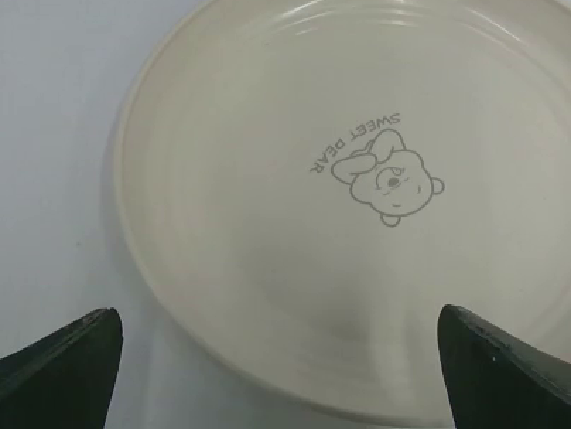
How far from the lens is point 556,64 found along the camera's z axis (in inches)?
9.75

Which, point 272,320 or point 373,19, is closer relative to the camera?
point 272,320

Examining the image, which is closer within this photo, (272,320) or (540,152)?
(272,320)

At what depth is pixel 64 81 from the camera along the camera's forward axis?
0.252 meters

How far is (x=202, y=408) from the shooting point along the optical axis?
0.182 meters

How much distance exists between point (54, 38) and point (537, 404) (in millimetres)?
258

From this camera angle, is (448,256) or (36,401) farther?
(448,256)

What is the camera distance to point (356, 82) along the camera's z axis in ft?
0.809

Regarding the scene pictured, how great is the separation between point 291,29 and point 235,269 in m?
0.122

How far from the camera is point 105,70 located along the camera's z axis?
0.834ft

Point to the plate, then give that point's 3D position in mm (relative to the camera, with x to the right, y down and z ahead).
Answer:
[393, 181], at (43, -13, 222)

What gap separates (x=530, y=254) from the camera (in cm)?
20.7

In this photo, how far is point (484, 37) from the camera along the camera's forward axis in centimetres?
25.6

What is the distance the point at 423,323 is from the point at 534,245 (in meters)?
0.054

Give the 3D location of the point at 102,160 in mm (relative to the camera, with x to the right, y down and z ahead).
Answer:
(-77, -22, 231)

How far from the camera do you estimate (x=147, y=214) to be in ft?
0.689

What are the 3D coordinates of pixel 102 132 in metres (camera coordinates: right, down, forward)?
(-0.079, -0.035, 0.238)

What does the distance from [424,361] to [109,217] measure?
0.131 meters
